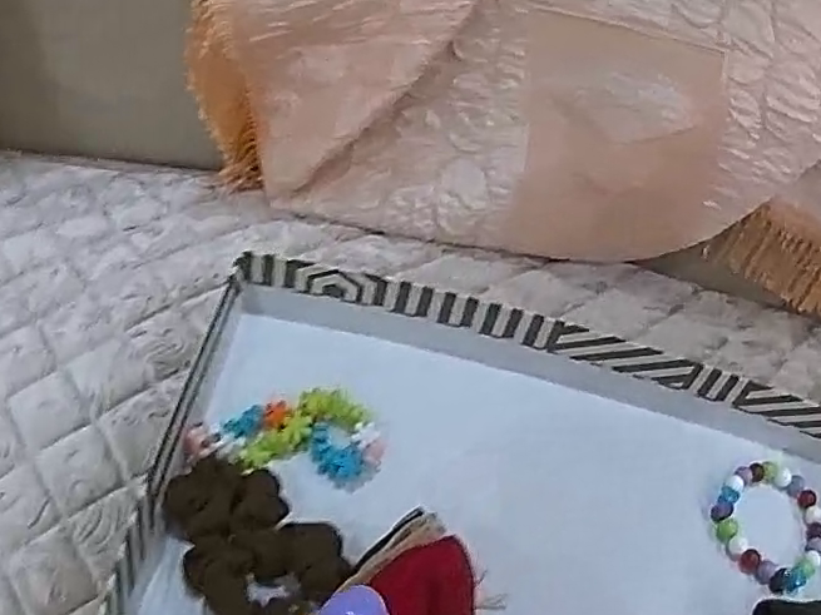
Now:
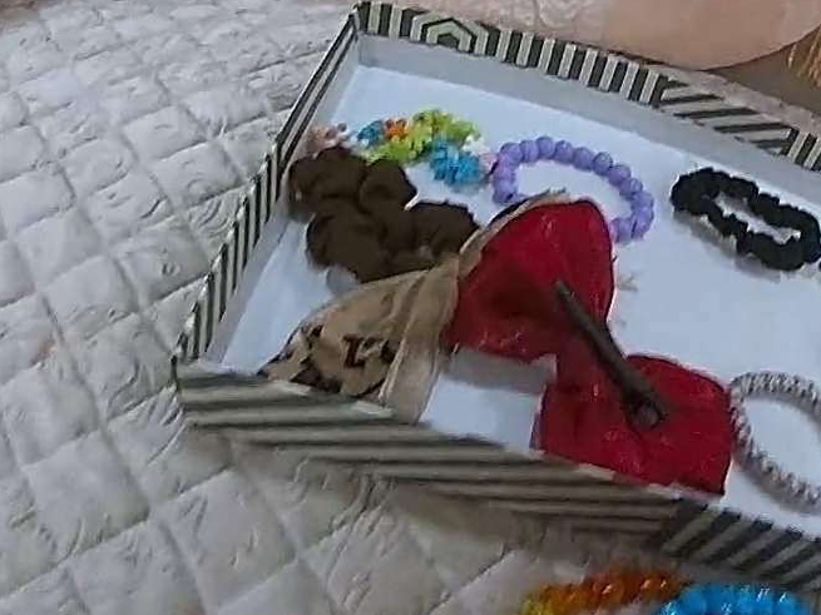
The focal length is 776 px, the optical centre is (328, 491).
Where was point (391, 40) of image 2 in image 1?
[276, 290]
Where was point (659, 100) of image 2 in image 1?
[555, 345]
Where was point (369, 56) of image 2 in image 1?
[254, 305]
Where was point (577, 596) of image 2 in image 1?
out of view
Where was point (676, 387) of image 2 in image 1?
out of view
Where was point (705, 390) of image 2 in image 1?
out of view
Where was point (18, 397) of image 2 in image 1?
out of view
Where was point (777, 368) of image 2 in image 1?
out of view
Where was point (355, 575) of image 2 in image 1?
out of view
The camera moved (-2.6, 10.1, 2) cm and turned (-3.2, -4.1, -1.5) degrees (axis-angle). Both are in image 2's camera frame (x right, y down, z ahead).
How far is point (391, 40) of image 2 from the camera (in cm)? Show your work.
In image 1: (276, 290)
Lens distortion: too large to triangulate
Depth by eye ≈ 31.9 cm
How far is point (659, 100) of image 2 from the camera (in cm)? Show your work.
In image 1: (555, 345)
Lens distortion: too large to triangulate
Depth by eye ≈ 30.6 cm
